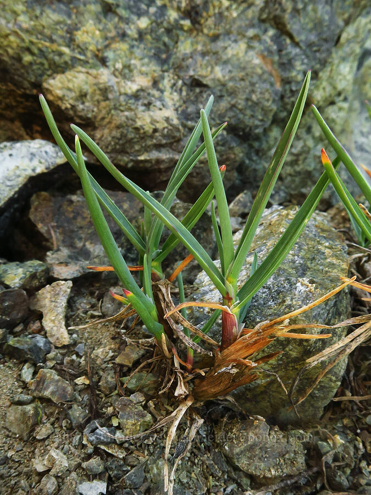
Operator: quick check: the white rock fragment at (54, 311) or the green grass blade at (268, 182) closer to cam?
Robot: the green grass blade
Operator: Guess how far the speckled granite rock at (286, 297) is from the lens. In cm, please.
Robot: approx. 23.7 cm
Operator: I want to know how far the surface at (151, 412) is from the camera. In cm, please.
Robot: approx. 21.5 cm
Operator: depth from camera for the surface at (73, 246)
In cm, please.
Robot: approx. 32.4 cm
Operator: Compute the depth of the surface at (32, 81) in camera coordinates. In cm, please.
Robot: approx. 32.1 cm
